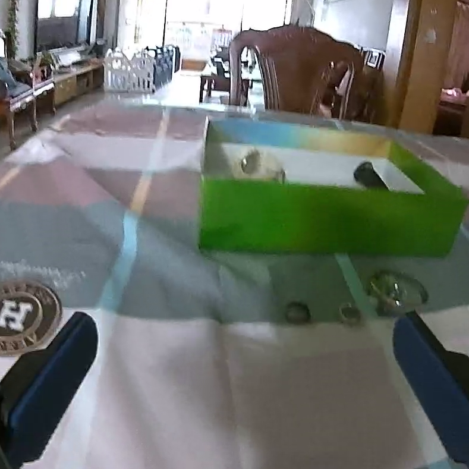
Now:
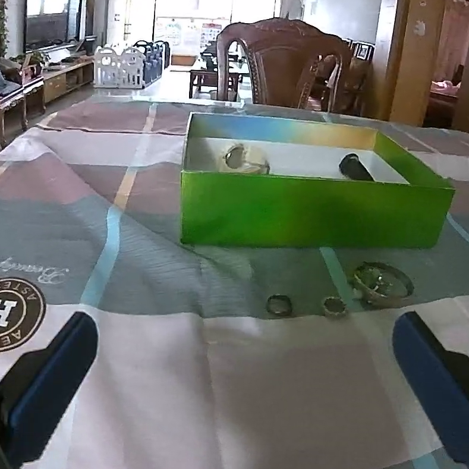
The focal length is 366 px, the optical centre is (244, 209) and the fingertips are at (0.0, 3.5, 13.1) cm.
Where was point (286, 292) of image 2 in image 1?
[303, 299]
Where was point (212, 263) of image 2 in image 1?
[229, 269]
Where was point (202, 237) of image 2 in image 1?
[218, 243]
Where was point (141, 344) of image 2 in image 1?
[158, 349]
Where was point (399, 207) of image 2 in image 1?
[413, 216]
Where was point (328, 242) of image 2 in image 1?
[344, 250]
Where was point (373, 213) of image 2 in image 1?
[388, 221]
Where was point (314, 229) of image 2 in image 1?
[330, 236]
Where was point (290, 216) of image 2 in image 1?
[306, 223]
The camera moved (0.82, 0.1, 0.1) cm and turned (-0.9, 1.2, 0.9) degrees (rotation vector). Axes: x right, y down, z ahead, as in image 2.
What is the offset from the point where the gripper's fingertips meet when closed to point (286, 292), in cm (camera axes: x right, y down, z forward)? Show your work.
Same point in image 1: (303, 299)
Lens distortion: small
With the camera's turn undone = (303, 299) rotated by (0.9, -1.2, -0.9) degrees = (296, 292)
Parallax in x = 296 - 286 = 10 px
Pixels from centre = 296 - 244 = 52 px
Depth = (focal length * move right - pixels from centre * move ahead) / parallax = (366 * 0.82 - 52 * 0.1) / 10 = (300.12 - 5.2) / 10 = 294.92 / 10 = 29.5 cm
Right of the camera ≈ 3.5 cm
Down from the camera ≈ 6.8 cm
Offset = (right, down, depth) - fingertips = (3.5, 6.8, 29.5) - (0.0, 3.5, 13.1) = (3.5, 3.3, 16.4) cm
Is that point where the fingertips would close? no
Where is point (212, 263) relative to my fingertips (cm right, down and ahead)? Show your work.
Same point in image 1: (229, 269)
Lens distortion: small
With the camera's turn undone = (229, 269) rotated by (0.9, -1.2, -0.9) degrees = (222, 263)
Parallax in x = 222 - 212 = 10 px
Pixels from centre = 222 - 244 = -22 px
Depth = (focal length * move right - pixels from centre * move ahead) / parallax = (366 * 0.82 - (-22) * 0.1) / 10 = (300.12 - (-2.2)) / 10 = 302.32 / 10 = 30.2 cm
Right of the camera = (x - centre x) * depth / focal length = (212 - 244) * 30.2 / 366 = -2.6 cm
Down from the camera = (y - centre y) * depth / focal length = (263 - 209) * 30.2 / 366 = 4.5 cm
Offset = (right, down, depth) - fingertips = (-2.6, 4.5, 30.2) - (0.0, 3.5, 13.1) = (-2.6, 1.0, 17.1) cm
Is that point where the fingertips would close? no
